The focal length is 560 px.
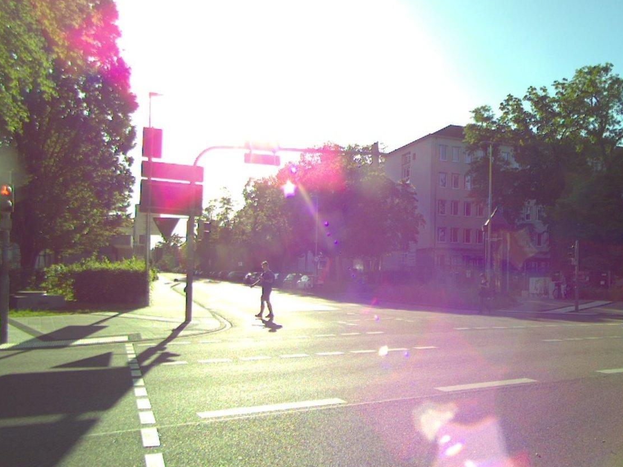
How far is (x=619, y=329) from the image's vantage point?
13.3m

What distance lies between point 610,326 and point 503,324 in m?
2.73

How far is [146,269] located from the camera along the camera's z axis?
23.7 metres

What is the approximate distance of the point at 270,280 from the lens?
19770 millimetres

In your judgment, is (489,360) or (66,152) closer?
(489,360)

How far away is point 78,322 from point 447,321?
31.5 ft

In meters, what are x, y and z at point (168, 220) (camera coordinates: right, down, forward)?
(-4.45, -0.37, 17.69)

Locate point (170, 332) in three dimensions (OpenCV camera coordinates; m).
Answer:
(-3.29, 2.23, 13.15)

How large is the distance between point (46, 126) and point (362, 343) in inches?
836

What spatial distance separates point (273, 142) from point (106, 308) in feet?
24.2

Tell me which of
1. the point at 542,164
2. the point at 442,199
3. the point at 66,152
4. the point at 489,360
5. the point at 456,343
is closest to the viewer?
the point at 489,360

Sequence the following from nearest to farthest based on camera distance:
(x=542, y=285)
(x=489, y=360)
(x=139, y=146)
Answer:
(x=489, y=360)
(x=139, y=146)
(x=542, y=285)

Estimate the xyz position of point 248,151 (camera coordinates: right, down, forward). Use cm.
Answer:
(-205, -257, 1851)

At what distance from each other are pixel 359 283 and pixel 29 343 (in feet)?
128

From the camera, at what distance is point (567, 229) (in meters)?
39.8

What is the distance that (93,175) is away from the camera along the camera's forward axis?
26485 millimetres

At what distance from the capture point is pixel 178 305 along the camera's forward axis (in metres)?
20.6

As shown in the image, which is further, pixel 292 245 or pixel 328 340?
pixel 292 245

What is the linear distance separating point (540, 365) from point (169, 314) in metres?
12.2

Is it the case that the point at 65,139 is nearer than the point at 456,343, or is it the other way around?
the point at 456,343

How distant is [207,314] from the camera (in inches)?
709

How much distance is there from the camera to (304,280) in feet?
177

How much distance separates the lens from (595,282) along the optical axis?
37104 millimetres
